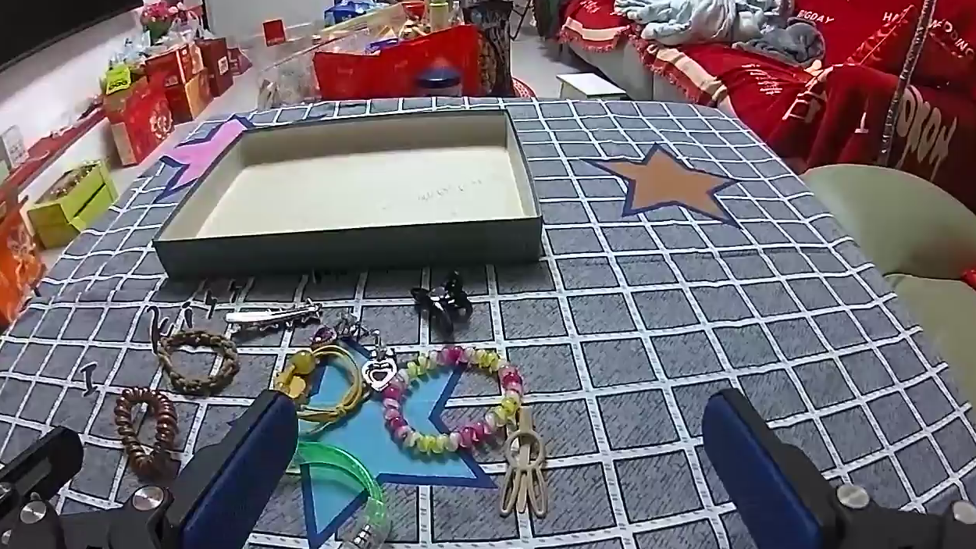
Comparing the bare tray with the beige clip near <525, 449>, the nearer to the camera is the beige clip.
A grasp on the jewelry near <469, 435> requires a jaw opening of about 70 millimetres.
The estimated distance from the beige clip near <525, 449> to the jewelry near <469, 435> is 27 millimetres.
